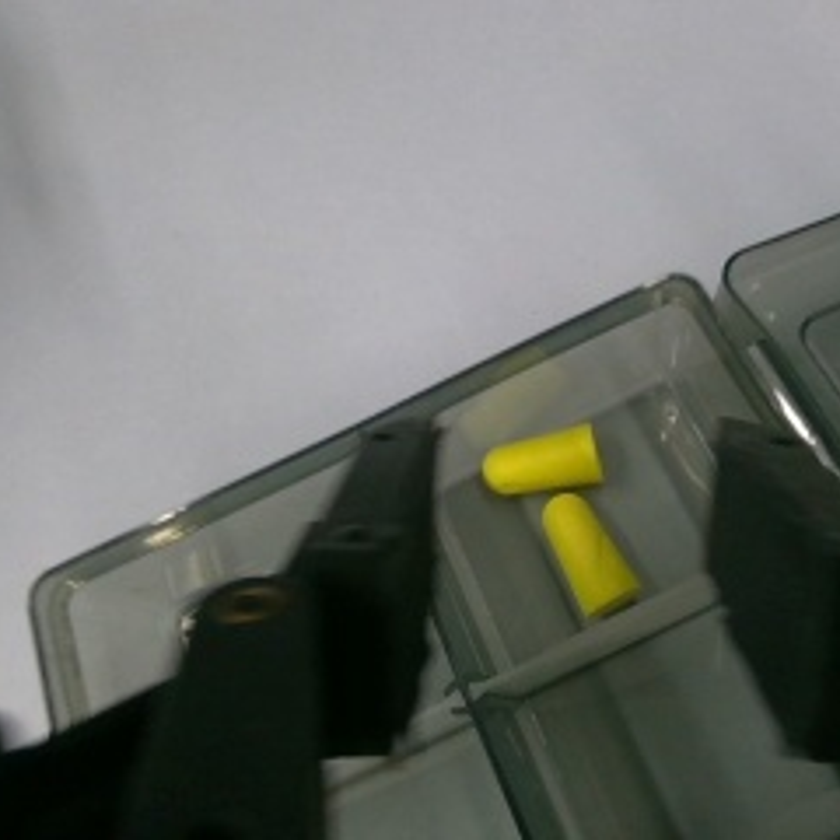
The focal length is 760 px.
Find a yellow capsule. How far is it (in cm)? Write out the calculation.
Pixel: (596, 568)
Endpoints: (558, 494), (615, 607)
Size in pixels = √((615 − 558)² + (607 − 494)²) = 127 px
Actual size ≈ 2.5 cm
Depth = focal length × actual size / size in pixels = 760 × 2.5 / 127 = 15.0 cm
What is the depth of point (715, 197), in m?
0.185
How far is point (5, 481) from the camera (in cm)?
19.2
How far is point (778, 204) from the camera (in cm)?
18.1
